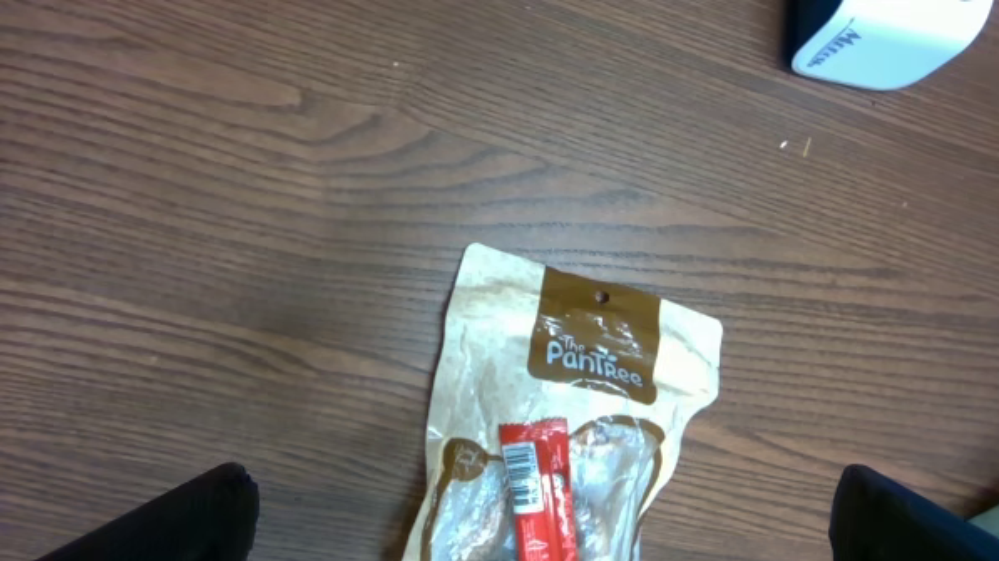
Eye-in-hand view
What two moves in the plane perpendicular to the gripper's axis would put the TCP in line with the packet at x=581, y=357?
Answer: Right 2.3 cm, down 7.7 cm.
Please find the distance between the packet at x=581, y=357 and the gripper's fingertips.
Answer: 18.8 cm.
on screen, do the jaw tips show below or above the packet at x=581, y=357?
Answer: Below.
